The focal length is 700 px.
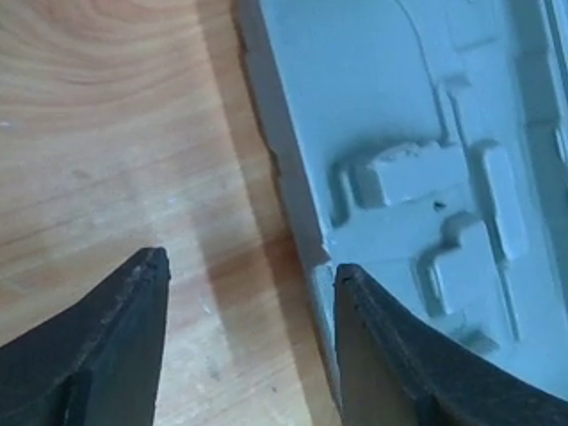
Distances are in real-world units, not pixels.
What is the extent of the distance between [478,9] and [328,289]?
0.123m

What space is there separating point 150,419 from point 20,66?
0.320 ft

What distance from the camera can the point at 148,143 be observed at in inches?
7.61

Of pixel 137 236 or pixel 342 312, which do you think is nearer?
pixel 342 312

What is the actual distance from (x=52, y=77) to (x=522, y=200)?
176 millimetres

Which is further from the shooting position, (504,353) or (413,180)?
(504,353)

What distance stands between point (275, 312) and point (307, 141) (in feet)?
0.175

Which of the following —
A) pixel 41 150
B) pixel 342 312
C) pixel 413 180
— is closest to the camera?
pixel 342 312

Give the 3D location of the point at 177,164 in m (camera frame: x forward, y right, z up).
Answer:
(0.198, -0.031, 0.014)

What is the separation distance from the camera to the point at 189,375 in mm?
201

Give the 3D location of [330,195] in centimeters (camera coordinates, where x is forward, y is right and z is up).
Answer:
(21.8, 1.4, 0.6)

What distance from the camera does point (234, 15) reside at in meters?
0.207

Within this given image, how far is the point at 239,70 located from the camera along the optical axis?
208 mm

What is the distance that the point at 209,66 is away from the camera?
20.2 cm

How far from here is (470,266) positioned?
0.768 feet

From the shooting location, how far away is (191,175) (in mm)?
200

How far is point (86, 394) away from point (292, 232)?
0.142 metres

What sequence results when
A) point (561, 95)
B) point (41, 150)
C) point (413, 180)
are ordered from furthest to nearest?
point (561, 95)
point (413, 180)
point (41, 150)

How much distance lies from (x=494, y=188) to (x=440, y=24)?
6.0cm

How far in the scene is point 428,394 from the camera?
0.257ft

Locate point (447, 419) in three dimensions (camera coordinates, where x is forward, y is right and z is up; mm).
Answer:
(68, 16, -20)

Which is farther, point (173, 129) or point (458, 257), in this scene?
point (458, 257)

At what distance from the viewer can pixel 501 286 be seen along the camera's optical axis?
0.845ft
